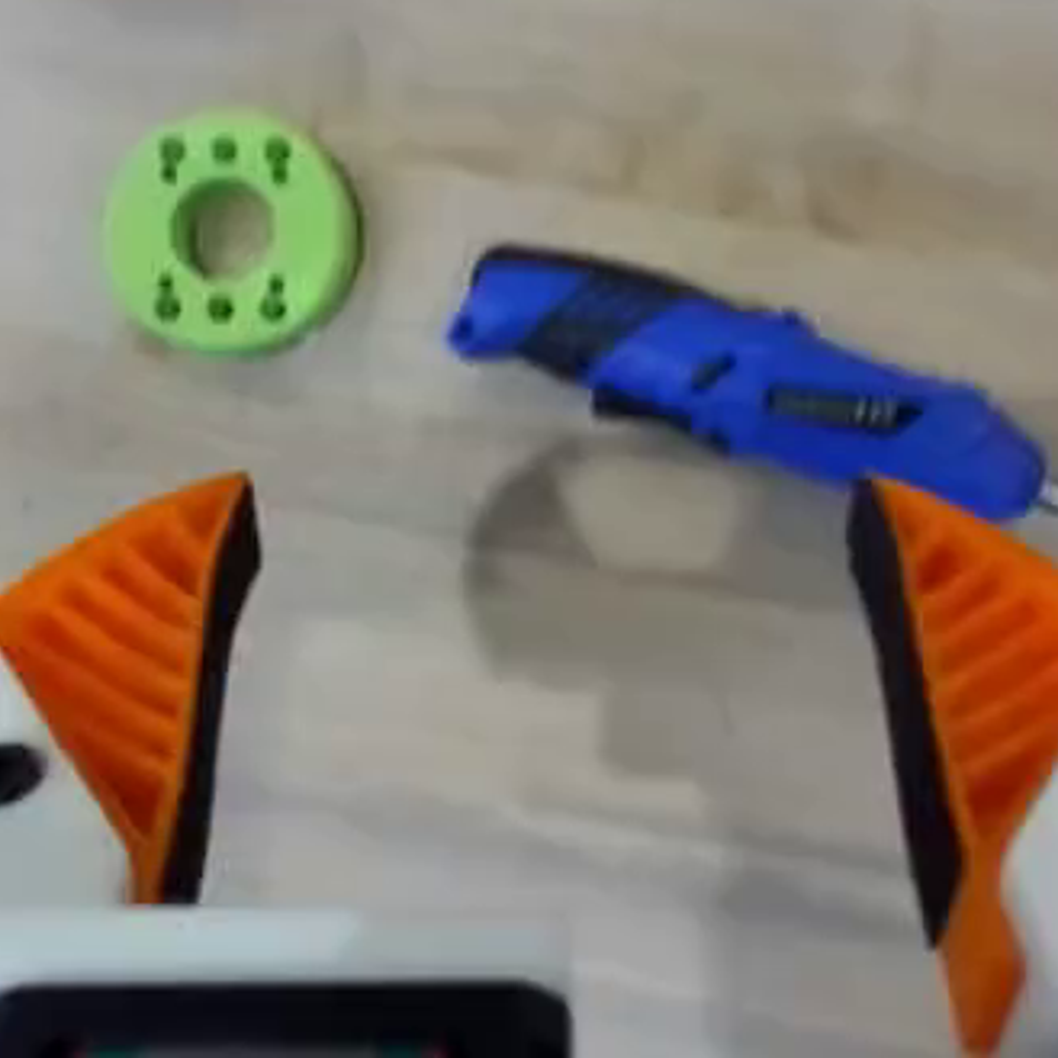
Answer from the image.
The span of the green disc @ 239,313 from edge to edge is 91 mm.
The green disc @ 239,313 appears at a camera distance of 414 mm.
